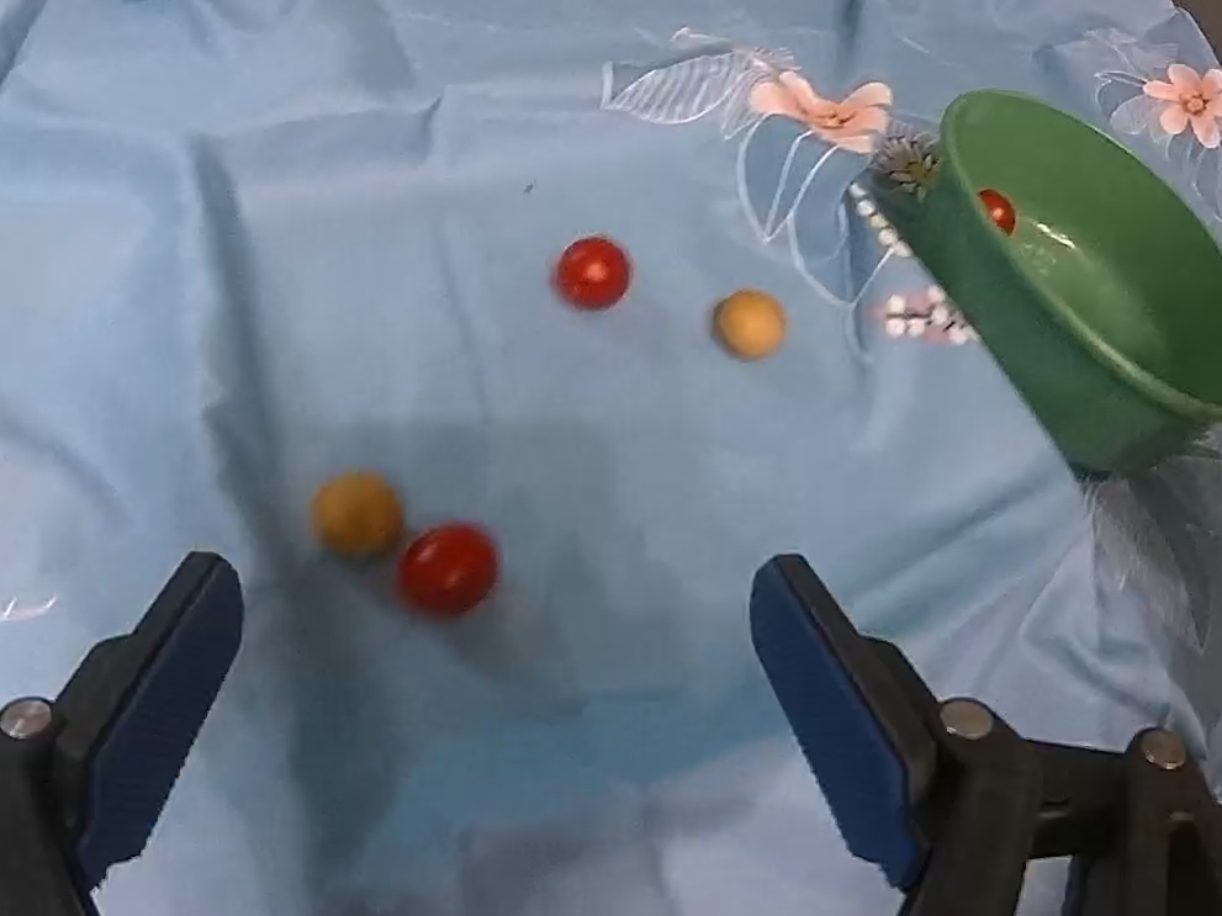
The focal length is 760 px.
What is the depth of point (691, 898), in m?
0.15
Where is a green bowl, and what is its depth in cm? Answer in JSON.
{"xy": [1109, 306], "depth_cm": 32.3}
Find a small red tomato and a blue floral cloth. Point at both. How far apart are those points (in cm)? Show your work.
Small red tomato: at (451, 561), depth ≈ 20.2 cm
Blue floral cloth: at (239, 160), depth ≈ 28.8 cm
Gap in the image plane ≈ 16.6 cm
Depth gap = 28.8 − 20.2 = 8.6 cm
Total distance = √(gap in the image plane² + depth gap²) = √(16.6² + 8.6²) = 18.7 cm
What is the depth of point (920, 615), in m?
0.19
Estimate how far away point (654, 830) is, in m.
0.15
